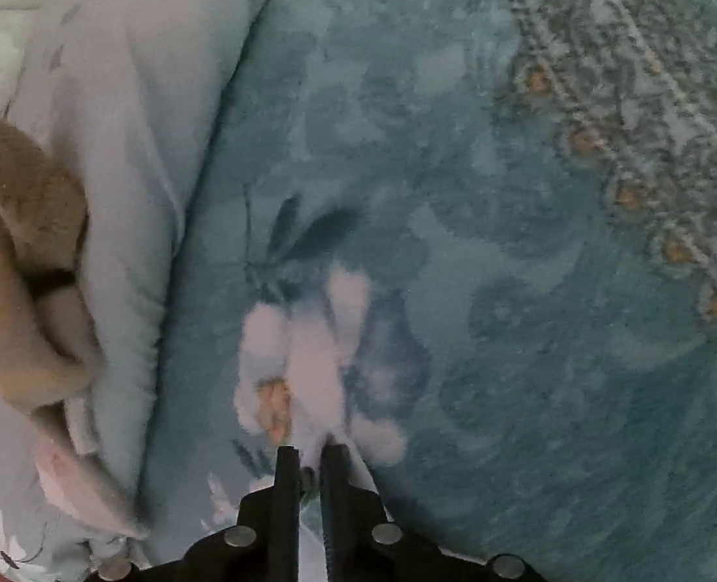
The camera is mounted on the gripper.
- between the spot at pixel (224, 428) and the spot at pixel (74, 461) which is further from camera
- Between the spot at pixel (224, 428) and the spot at pixel (74, 461), the object deeper in the scene is the spot at pixel (74, 461).
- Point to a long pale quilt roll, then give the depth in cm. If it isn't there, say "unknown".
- (147, 181), 14.4cm
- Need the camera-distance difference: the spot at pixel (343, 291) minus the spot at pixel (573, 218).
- Subtracting the depth of the spot at pixel (573, 218) from that of the spot at pixel (343, 291) gives 4.4cm.
